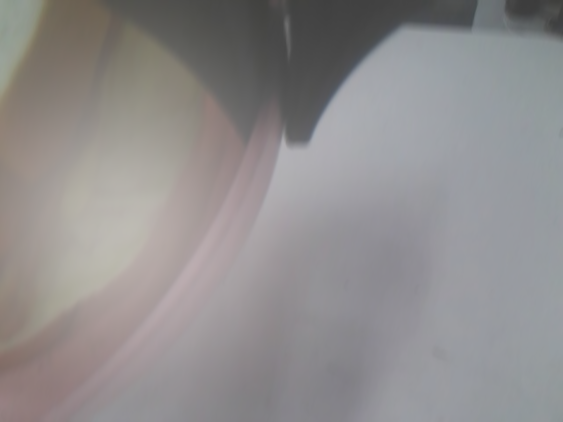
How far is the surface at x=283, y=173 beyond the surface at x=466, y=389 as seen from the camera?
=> About 5.2 centimeters
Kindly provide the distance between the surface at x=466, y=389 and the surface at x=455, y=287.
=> About 4.0 centimeters
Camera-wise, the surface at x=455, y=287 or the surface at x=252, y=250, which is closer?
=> The surface at x=455, y=287
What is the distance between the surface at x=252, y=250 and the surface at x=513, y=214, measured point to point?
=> About 11.7 centimeters
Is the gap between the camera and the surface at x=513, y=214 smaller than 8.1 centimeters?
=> No
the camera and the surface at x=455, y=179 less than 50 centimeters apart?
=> Yes
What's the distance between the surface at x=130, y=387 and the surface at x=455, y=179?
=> About 17.8 centimeters
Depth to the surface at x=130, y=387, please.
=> About 20.8 centimeters
